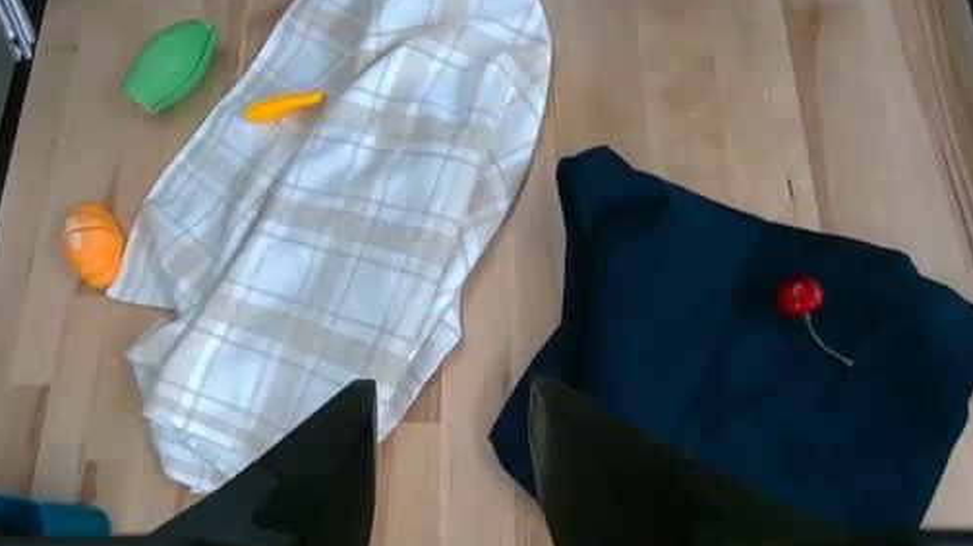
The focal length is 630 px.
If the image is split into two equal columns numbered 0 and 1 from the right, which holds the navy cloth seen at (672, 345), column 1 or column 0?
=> column 0
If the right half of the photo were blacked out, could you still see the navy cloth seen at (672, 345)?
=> no
